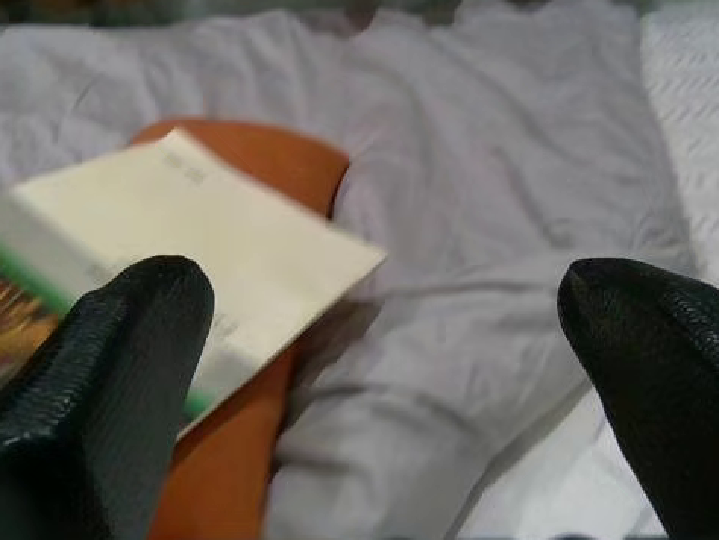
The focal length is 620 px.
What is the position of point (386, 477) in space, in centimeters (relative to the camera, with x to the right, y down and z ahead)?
(1.3, 10.4, 31.6)

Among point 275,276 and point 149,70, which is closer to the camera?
point 275,276

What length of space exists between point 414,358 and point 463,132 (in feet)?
1.22

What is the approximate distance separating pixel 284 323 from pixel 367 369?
0.07 m

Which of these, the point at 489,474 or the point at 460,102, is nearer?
the point at 489,474

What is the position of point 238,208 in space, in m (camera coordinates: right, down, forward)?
(-0.082, -0.042, 0.415)

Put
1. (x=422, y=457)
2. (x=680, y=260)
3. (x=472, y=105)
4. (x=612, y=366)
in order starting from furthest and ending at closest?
(x=472, y=105)
(x=680, y=260)
(x=422, y=457)
(x=612, y=366)

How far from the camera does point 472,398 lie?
1.151ft

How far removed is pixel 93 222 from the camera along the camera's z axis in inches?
14.20

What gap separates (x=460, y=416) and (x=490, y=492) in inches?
2.35

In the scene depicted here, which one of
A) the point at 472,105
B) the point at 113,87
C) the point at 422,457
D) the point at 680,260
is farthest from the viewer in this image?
the point at 113,87

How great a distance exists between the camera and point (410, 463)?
1.058 ft

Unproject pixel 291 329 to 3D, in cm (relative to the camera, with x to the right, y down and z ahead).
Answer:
(-3.6, 3.2, 33.0)

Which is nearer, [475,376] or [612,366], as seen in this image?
[612,366]

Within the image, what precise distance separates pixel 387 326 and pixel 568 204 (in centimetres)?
21.5

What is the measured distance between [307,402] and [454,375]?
0.281 feet

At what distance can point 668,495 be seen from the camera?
0.260 feet

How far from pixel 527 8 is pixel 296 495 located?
84.1cm

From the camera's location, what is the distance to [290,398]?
1.189ft

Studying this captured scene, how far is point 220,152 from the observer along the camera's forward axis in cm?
52.7

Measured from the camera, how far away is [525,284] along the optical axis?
40.8 cm

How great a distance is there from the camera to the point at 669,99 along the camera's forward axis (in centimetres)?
72.6

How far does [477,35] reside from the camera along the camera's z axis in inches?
34.97
